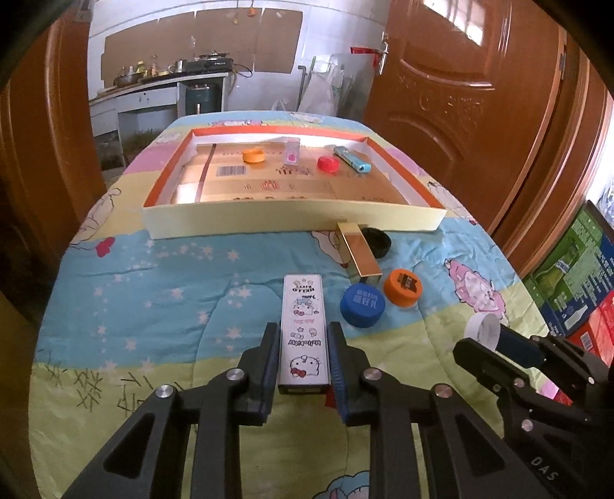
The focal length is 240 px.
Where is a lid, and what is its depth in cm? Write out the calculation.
Pixel: (363, 304)
Opposite edges: (342, 297), (382, 314)
Size in the image = sqrt((382 - 342)**2 + (314 - 297)**2) = 43 px
Physical size ~ 2.8 cm
Distance = focal length * physical size / size in the image = 240 * 2.8 / 43 = 15.6 cm
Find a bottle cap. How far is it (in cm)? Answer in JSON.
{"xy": [401, 286], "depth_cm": 16.2}
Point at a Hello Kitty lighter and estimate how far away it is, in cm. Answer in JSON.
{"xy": [303, 354], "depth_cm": 11.3}
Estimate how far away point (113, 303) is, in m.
0.12
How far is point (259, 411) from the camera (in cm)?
6.7
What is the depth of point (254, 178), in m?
0.25
